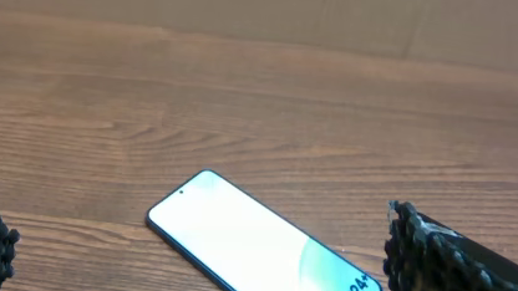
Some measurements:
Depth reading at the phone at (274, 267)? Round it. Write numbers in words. twenty-seven centimetres
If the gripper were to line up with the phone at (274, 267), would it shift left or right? right
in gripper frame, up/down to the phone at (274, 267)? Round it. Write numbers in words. down sixteen centimetres
